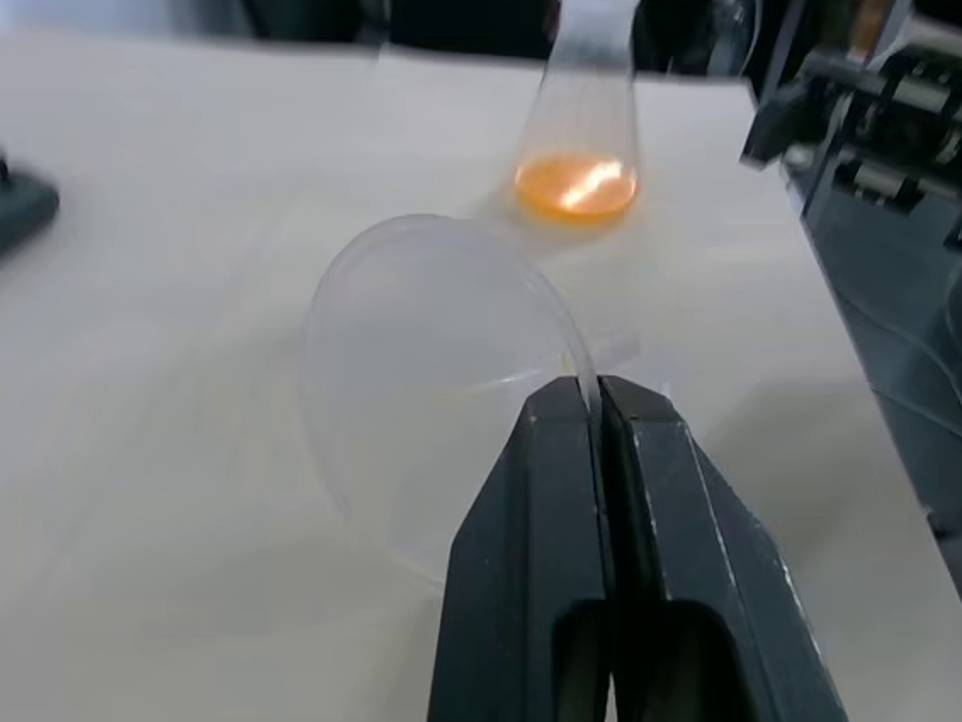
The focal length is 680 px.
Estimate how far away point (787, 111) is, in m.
0.278
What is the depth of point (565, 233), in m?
0.490
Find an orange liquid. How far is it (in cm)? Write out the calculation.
Location: (563, 186)
Endpoints: (515, 188), (636, 188)
Apparent size = 636 - 515 = 121 px
Actual size ≈ 9.2 cm
Depth = focal length × actual size / apparent size = 680 × 9.2 / 121 = 51.7 cm
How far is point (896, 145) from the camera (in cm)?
28.8
